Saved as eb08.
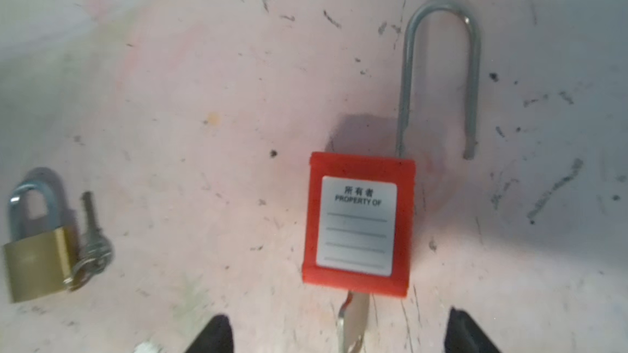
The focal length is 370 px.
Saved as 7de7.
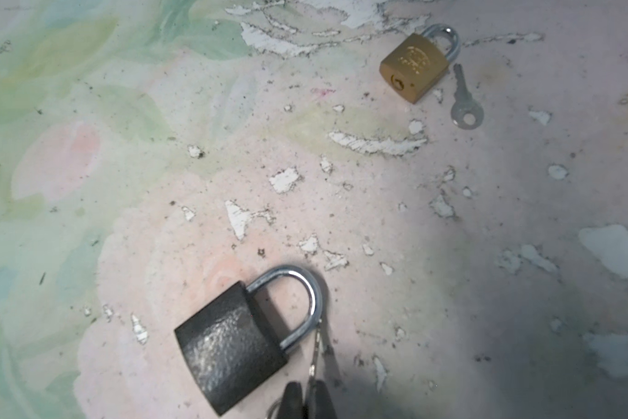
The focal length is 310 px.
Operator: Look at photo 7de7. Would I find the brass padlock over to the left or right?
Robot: right
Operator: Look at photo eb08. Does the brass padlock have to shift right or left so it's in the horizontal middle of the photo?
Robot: right
